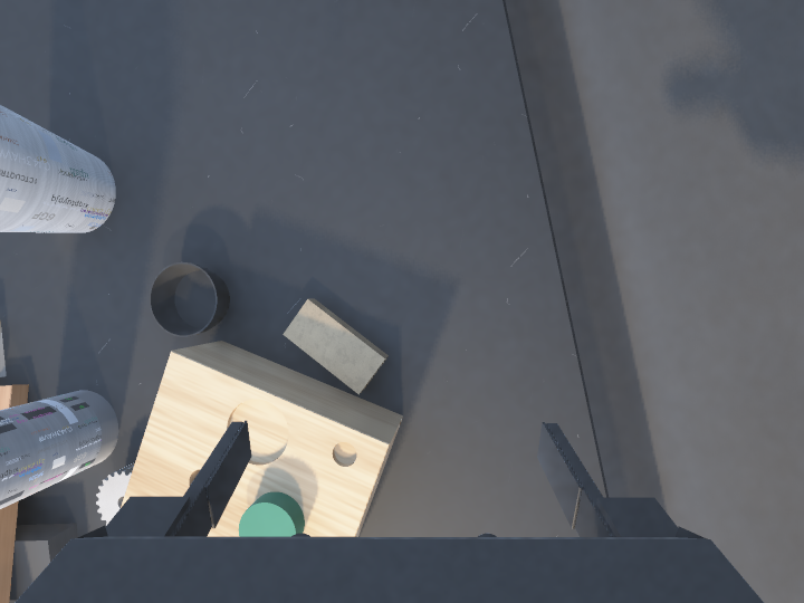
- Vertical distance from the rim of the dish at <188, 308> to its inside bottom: 0.02 m
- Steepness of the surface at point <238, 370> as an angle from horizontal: 90°
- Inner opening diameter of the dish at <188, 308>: 0.05 m
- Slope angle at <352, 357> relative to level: 0°
